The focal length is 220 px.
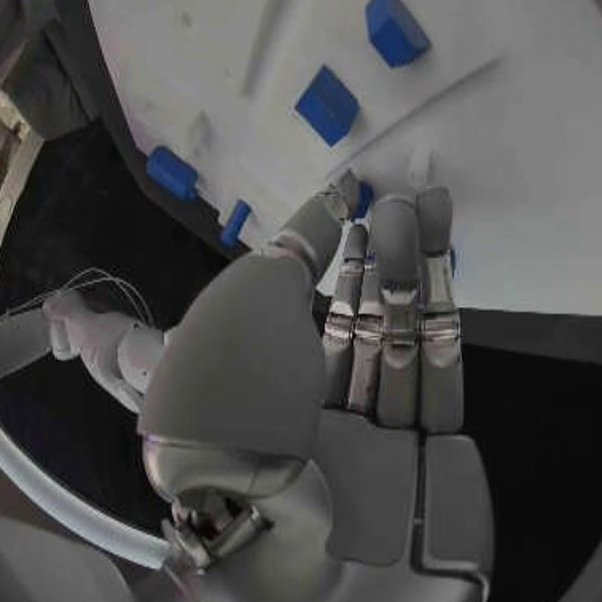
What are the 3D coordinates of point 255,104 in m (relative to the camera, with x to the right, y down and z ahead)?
(-0.027, -0.093, 0.107)

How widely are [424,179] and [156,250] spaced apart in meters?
1.32

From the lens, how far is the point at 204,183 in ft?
0.80

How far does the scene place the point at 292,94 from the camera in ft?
0.29

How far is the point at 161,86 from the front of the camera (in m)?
0.11

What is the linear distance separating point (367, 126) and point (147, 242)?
1315mm

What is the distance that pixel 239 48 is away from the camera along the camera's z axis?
7.1cm

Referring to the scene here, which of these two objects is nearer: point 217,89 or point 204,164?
point 217,89

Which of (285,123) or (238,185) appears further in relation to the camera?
(238,185)

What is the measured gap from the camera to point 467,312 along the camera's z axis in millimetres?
203

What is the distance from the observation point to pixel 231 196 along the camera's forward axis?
218 millimetres

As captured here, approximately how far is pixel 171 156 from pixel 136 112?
69 millimetres

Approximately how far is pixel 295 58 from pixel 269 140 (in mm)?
59

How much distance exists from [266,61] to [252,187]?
0.11 meters

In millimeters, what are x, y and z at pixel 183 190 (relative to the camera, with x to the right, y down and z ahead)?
(-136, -101, 216)

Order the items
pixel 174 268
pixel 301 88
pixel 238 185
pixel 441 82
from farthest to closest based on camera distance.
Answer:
pixel 174 268, pixel 238 185, pixel 301 88, pixel 441 82

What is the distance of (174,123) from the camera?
12.6 centimetres

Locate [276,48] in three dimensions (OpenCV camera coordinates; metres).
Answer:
(-0.012, -0.093, 0.073)

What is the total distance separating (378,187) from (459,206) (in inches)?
1.98

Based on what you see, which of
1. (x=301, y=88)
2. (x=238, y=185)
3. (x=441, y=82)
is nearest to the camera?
(x=441, y=82)

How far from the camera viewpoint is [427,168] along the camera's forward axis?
0.08 meters

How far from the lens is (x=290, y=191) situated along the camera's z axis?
0.17 meters

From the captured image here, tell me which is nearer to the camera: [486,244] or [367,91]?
[367,91]
